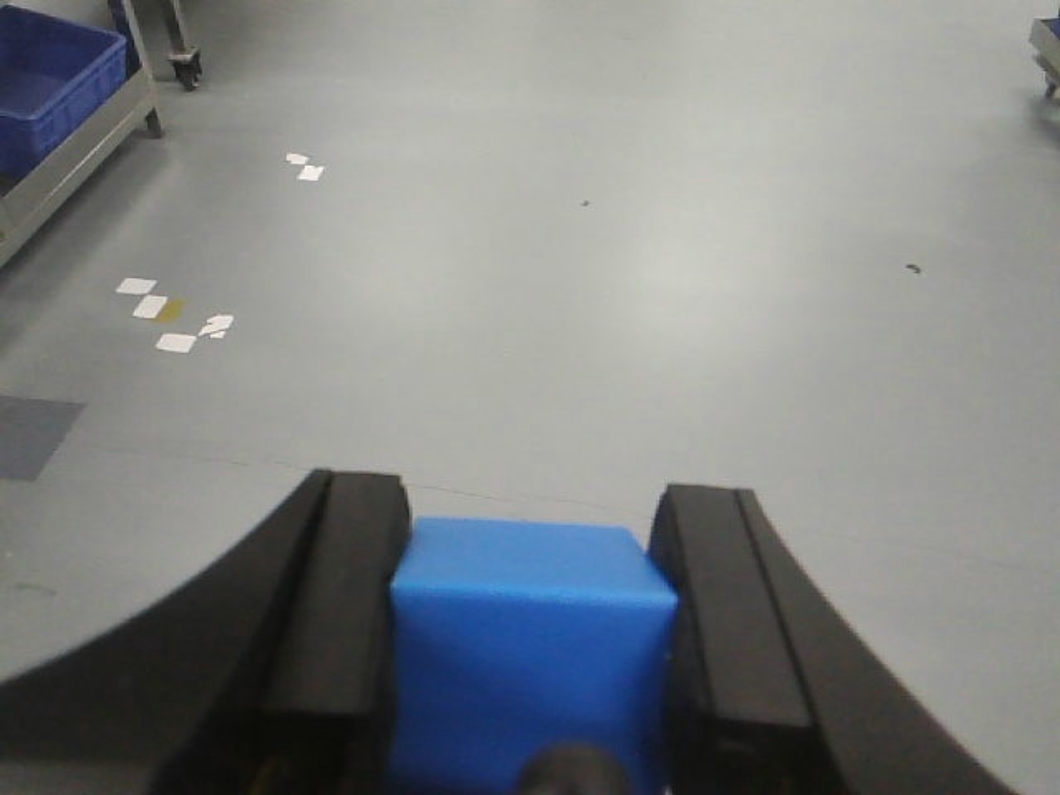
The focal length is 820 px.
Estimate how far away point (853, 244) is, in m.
1.80
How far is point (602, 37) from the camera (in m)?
2.63
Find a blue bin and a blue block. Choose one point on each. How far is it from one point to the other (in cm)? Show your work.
Blue bin: at (60, 67), depth ≈ 185.5 cm
Blue block: at (535, 625), depth ≈ 10.2 cm
Gap in the image plane ≈ 122.7 cm
Depth gap = 185.5 - 10.2 = 175.3 cm
Distance = sqrt(gap in the image plane^2 + depth gap^2) = sqrt(122.7^2 + 175.3^2) = 214.0 cm
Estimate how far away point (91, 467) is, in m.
1.31
